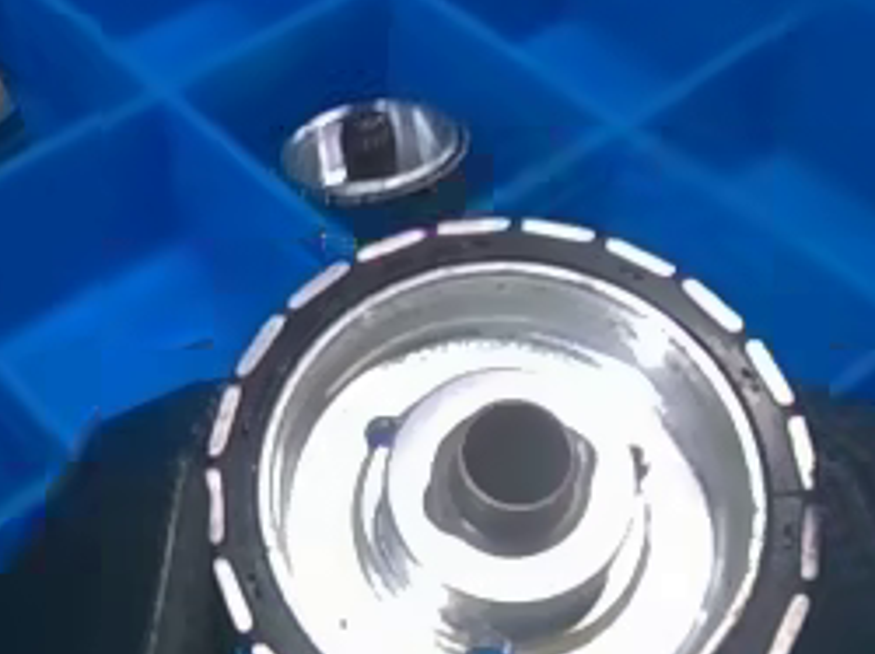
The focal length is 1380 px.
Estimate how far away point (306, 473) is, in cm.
9.1
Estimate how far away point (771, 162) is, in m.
0.257
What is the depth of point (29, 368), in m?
0.231
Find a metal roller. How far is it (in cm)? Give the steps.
Location: (516, 466)
Edge pixels: (244, 645), (787, 384)
Size in pixels = √((787 - 244)² + (645 - 384)²) = 602 px
Actual size ≈ 3.9 cm
Distance = focal length × actual size / size in pixels = 1380 × 3.9 / 602 = 8.9 cm
